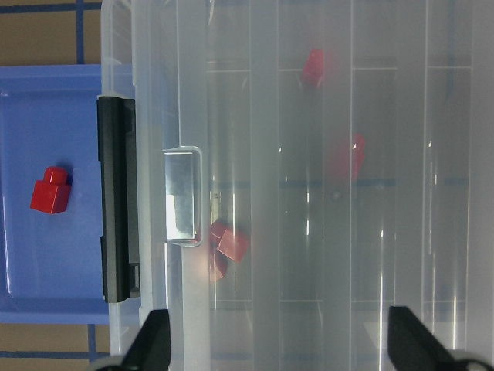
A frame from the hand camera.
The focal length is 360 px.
Q1. How much must you move, and which ways, to put your fingers on the red block at (52, 191), in centimetres? A rough figure will do. Return JSON. Use signs: + is right and up and forward.
A1. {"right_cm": -26, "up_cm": 2, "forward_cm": 29}

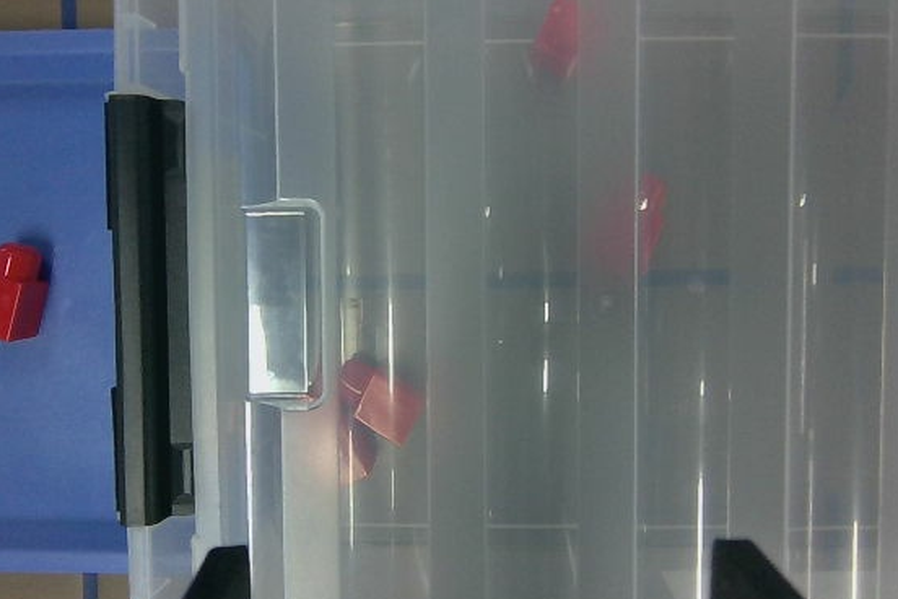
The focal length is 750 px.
Q2. How much must you move, and which ways, to put your fingers on the red block at (7, 300), in centimetres? A rough figure will do. Return JSON. Positive means right and up and forward.
A2. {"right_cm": -26, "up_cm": 2, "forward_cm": 29}

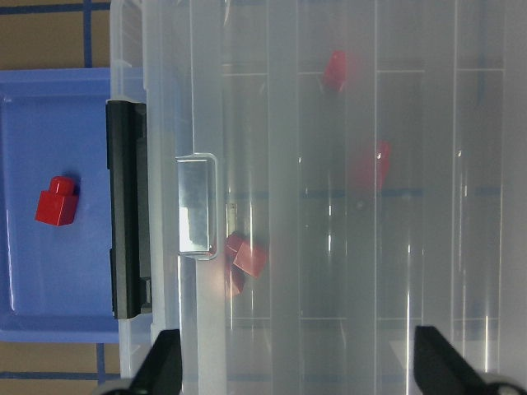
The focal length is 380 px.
Q3. How much must you move, and which ways, to put your fingers on the red block at (58, 202), in centimetres? A rough figure will do. Return JSON. Use signs: + is right and up and forward.
A3. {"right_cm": -26, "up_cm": 2, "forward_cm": 29}

